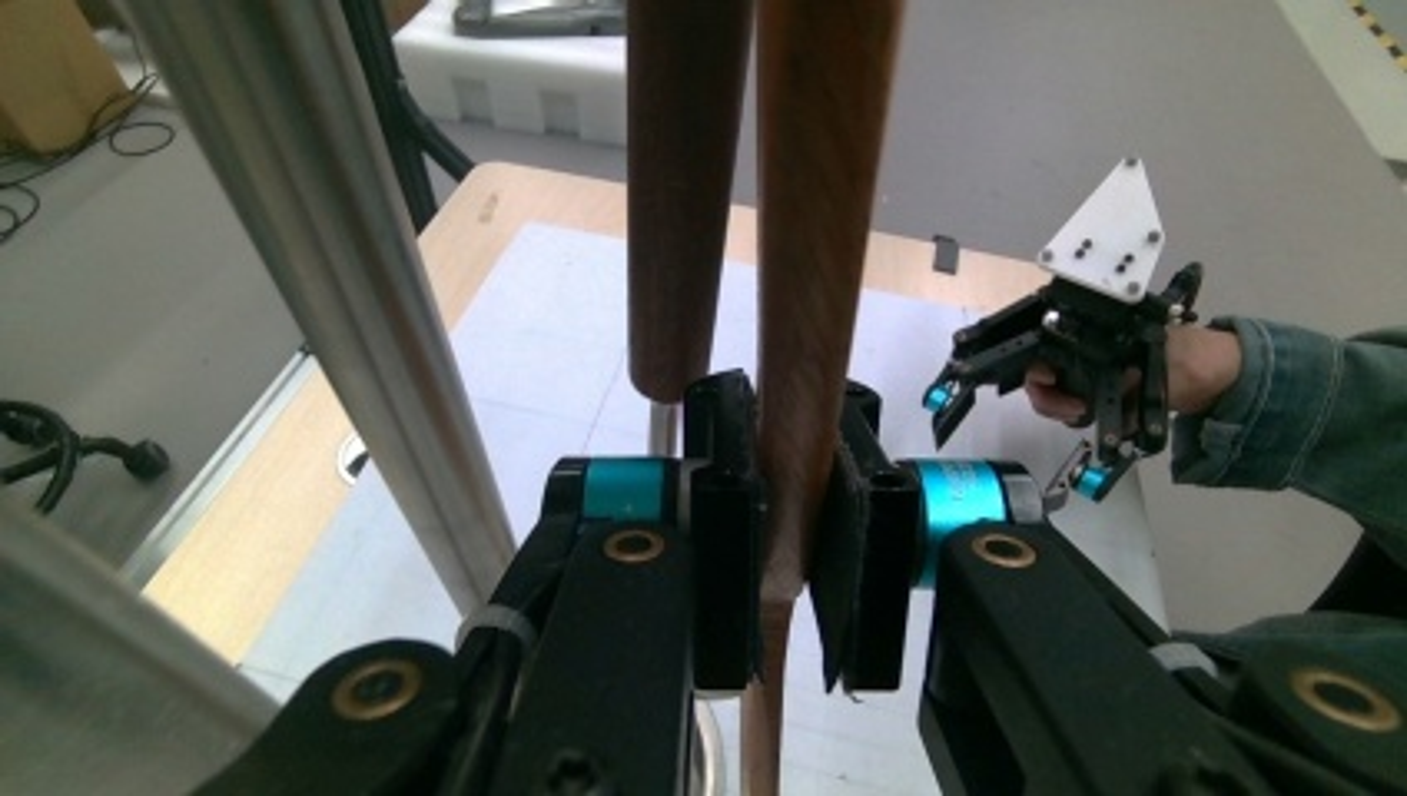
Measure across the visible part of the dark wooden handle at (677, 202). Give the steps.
True size ≈ 1.4 cm
Endpoints: (628, 202), (728, 202)
Size in the image = 728 - 628 = 100 px
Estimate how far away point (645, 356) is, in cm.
13.1
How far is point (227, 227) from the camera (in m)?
1.530
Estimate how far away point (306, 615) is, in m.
0.399
